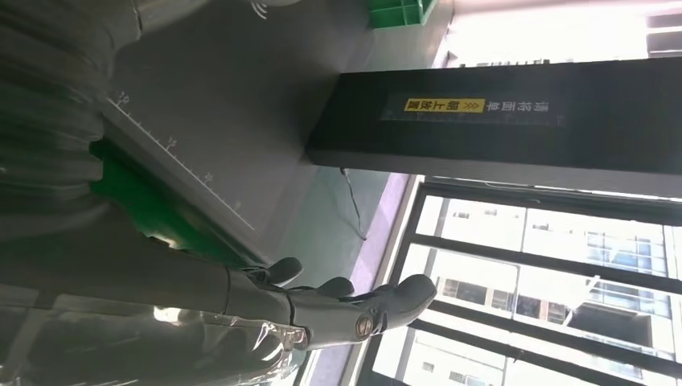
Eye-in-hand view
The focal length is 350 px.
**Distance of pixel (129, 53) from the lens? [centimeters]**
20.1

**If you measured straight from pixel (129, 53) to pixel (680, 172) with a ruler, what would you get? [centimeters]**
35.6

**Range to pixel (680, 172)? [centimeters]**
22.8

